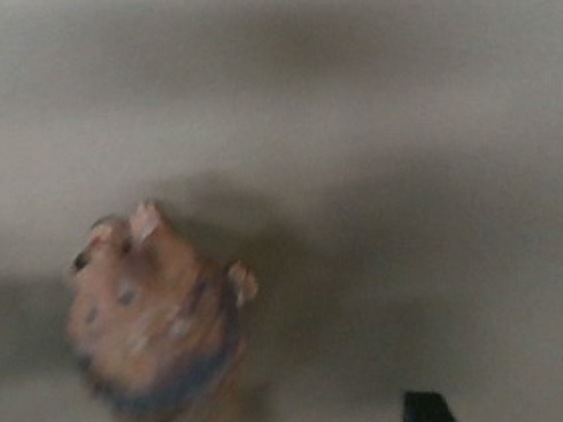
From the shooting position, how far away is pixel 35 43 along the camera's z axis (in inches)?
7.59

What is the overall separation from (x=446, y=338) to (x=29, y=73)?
0.13 m

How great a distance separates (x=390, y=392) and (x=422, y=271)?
37 millimetres

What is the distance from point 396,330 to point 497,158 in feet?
0.18

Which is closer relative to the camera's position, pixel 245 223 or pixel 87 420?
pixel 245 223

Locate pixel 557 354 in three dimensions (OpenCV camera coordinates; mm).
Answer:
(74, 38, 222)

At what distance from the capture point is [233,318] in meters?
0.16

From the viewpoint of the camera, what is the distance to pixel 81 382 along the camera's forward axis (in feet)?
0.75

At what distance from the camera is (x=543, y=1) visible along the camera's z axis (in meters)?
0.19

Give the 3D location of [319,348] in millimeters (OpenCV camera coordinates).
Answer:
(10, 37, 222)

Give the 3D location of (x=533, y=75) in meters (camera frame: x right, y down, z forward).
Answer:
(0.062, -0.034, 0.195)

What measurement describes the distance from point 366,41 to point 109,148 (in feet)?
0.23

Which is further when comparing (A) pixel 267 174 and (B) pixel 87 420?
(B) pixel 87 420

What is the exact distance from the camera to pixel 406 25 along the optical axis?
19.1 cm

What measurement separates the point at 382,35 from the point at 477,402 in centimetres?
10.6

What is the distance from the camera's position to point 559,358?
0.729 feet

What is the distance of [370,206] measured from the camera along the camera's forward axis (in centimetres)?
20.8

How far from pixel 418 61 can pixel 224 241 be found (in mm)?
69

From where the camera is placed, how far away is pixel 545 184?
205mm

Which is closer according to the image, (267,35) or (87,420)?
(267,35)

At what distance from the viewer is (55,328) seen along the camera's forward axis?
221mm
